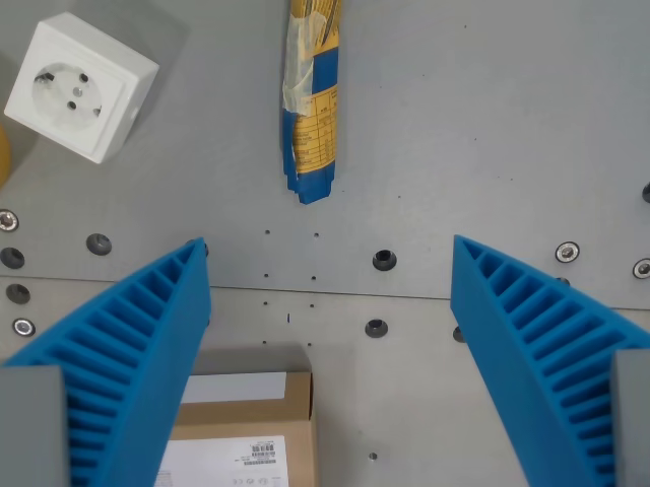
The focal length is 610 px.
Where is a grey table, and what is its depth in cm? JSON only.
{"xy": [488, 132], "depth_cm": 41.8}
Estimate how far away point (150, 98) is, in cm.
40.6
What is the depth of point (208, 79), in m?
0.401
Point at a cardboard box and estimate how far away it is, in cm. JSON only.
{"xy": [249, 426], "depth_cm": 44.5}
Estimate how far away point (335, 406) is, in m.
0.519
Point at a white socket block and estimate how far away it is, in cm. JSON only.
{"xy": [81, 86], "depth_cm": 36.8}
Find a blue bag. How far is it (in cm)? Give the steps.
Location: (310, 101)
Opposite edges: (282, 101), (337, 102)
Span in pixels = sqrt((337 - 282)^2 + (102 - 101)^2) = 55 px
True span ≈ 3.5 cm
Depth = focal length * true span / span in pixels = 610 * 3.5 / 55 = 38.8 cm
